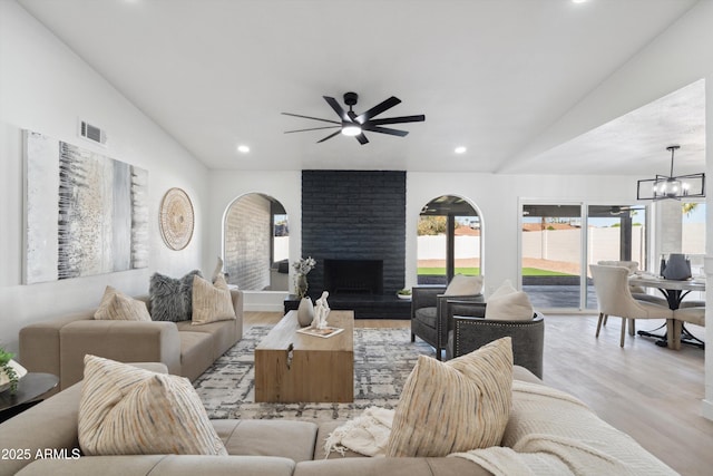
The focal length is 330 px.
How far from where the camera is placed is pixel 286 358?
2.46 meters

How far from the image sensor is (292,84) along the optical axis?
3.38 metres

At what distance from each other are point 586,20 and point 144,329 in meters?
4.05

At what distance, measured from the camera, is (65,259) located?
272 centimetres

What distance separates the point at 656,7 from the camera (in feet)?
7.88

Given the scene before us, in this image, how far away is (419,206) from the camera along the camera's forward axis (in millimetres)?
5836

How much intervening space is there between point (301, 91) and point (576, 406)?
11.4ft

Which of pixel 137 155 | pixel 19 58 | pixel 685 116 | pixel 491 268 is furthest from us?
pixel 491 268

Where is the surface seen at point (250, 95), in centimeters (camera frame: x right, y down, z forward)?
(-118, -159, 362)

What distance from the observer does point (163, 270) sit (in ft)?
14.0

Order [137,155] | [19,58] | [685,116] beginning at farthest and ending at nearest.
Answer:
[137,155] → [685,116] → [19,58]

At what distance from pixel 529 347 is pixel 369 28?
2.81m

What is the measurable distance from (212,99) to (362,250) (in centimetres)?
326

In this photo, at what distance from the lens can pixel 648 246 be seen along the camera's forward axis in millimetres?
5738

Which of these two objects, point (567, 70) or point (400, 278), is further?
point (400, 278)

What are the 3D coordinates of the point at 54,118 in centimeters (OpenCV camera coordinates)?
(-245, -97, 264)

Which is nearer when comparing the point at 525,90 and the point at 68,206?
the point at 68,206

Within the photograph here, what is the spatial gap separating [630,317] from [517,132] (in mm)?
2669

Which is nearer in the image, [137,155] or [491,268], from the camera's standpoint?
[137,155]

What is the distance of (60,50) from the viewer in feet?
8.91

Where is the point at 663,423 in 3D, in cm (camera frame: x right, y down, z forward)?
(216, 130, 229)

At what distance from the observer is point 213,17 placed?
257cm

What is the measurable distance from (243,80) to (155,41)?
31.2 inches
